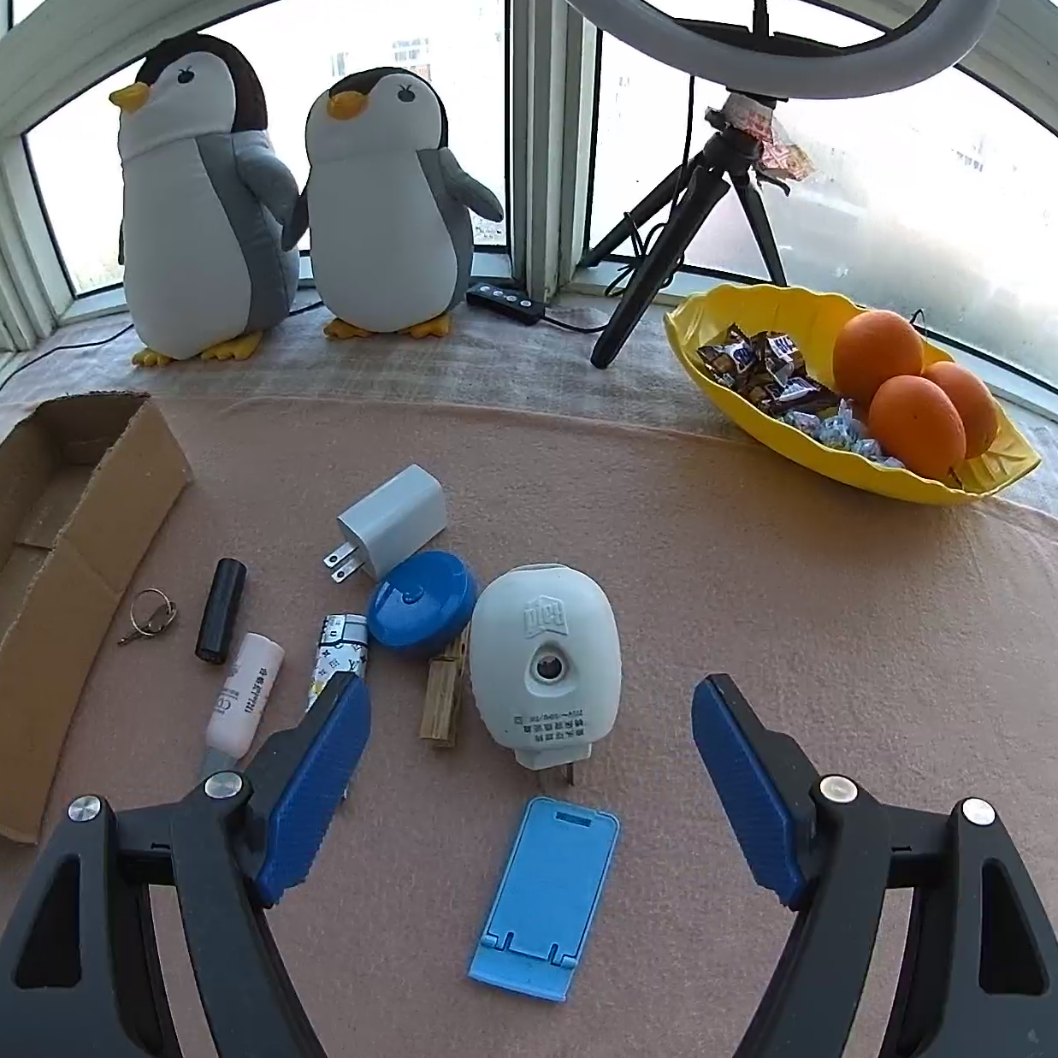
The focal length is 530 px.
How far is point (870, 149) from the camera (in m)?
0.285
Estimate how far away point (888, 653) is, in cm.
22.1
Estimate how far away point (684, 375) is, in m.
0.355
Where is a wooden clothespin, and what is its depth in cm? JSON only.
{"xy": [444, 700], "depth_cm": 19.9}
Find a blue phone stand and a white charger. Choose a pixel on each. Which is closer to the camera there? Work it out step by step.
Blue phone stand: pixel (546, 902), depth ≈ 15.8 cm
White charger: pixel (393, 522), depth ≈ 22.8 cm
Compare the depths: 15.8 < 22.8
Answer: blue phone stand
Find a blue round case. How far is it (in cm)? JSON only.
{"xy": [422, 603], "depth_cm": 21.5}
